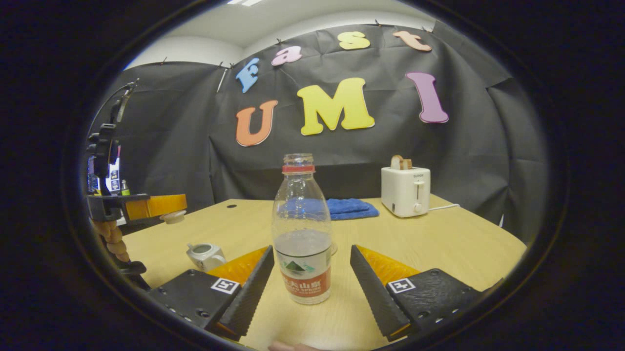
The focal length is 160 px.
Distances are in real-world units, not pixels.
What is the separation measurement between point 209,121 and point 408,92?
1.54 metres

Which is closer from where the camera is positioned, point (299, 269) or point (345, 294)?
point (299, 269)

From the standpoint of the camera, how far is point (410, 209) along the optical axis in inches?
16.37

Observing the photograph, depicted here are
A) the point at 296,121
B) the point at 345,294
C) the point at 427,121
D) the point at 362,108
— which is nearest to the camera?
the point at 345,294

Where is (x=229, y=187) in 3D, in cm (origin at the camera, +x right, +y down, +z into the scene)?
(-63.2, 7.3, 105.7)

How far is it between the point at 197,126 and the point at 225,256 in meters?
1.32

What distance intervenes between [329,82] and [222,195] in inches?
46.31

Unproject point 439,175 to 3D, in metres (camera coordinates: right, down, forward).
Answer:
(0.580, -0.022, 0.553)

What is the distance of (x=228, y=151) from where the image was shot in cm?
101.7

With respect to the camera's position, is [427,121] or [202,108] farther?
[202,108]

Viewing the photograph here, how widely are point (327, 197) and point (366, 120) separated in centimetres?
47.0

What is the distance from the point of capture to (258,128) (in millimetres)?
916

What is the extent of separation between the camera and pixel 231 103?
1054 millimetres

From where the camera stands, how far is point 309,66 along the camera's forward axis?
747 mm

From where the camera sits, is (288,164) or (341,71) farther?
(341,71)

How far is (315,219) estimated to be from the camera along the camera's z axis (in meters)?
0.14

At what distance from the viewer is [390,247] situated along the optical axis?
0.29 metres

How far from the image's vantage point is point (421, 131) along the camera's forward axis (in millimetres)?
545

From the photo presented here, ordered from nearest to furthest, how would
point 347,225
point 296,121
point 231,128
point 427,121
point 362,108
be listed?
point 347,225 → point 427,121 → point 362,108 → point 296,121 → point 231,128

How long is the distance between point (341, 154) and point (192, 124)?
128.6 centimetres

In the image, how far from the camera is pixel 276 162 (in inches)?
33.59

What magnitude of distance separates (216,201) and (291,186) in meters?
1.28

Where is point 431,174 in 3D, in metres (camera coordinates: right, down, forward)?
(0.537, -0.027, 0.572)
